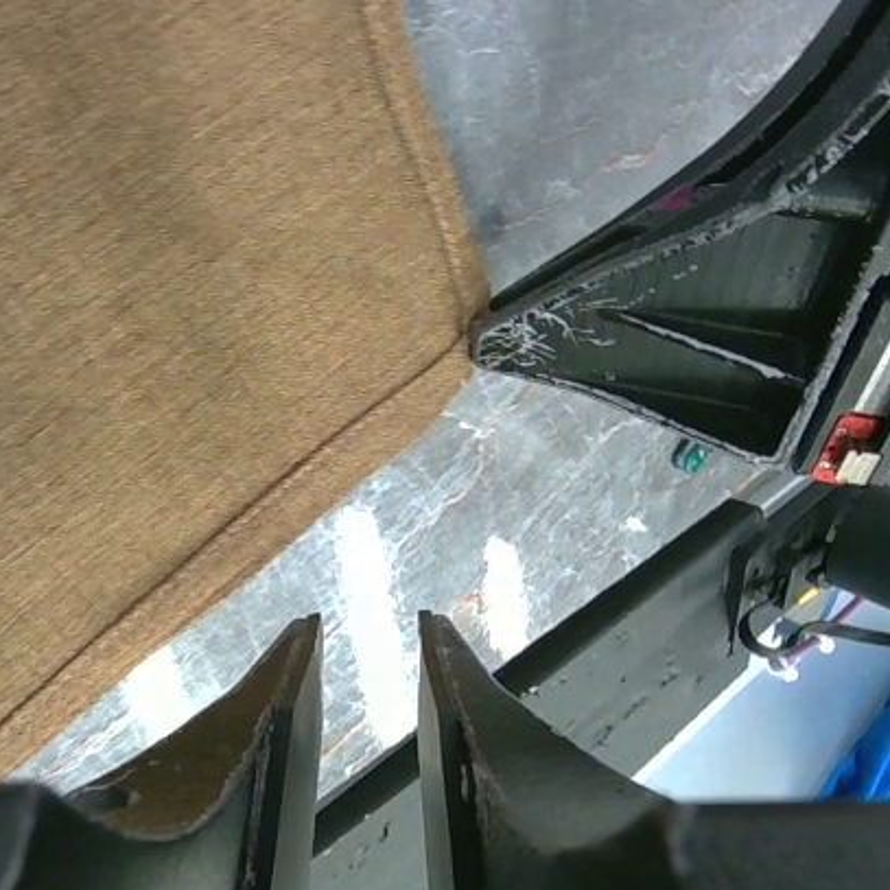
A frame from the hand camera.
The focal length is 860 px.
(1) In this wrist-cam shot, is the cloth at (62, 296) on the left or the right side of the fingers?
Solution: left
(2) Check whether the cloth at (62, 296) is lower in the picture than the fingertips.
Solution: no
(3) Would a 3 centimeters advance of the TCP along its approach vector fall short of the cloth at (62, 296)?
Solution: yes
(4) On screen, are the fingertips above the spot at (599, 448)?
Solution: no
